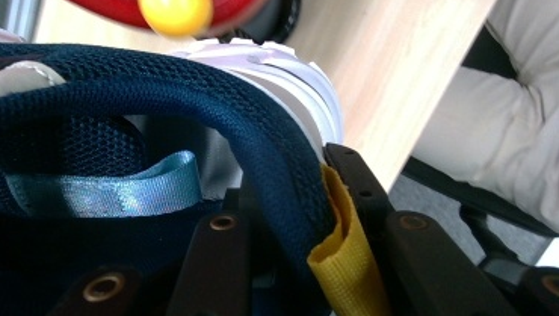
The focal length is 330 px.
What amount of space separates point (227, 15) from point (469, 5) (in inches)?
16.13

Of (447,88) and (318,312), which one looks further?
(447,88)

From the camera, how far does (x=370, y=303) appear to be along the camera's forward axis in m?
0.068

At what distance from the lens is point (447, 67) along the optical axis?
46.0 cm

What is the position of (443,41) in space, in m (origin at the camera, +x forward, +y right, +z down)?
(0.453, 0.226, -0.161)

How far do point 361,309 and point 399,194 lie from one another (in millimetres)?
1208

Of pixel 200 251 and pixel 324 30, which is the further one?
pixel 324 30

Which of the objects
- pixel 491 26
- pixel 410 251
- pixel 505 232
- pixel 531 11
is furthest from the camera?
pixel 505 232

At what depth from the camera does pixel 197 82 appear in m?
0.078

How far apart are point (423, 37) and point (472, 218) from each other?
493 mm

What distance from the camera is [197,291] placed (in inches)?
2.16

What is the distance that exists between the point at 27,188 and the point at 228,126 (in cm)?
5.9

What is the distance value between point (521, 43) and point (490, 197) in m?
0.295

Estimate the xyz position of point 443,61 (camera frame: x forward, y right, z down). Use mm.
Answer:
(459, 228, -135)

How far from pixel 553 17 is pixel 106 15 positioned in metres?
0.642

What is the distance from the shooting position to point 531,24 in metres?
0.539

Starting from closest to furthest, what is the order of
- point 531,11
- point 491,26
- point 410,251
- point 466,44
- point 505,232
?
point 410,251 → point 466,44 → point 531,11 → point 491,26 → point 505,232

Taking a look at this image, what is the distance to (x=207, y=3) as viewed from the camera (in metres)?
0.149

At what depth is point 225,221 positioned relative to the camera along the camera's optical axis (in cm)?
7.7

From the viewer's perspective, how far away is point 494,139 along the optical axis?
0.546 m

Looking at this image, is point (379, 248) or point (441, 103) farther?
point (441, 103)

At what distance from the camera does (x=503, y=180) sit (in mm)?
573

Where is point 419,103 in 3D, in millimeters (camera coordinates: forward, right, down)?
(475, 201, -79)
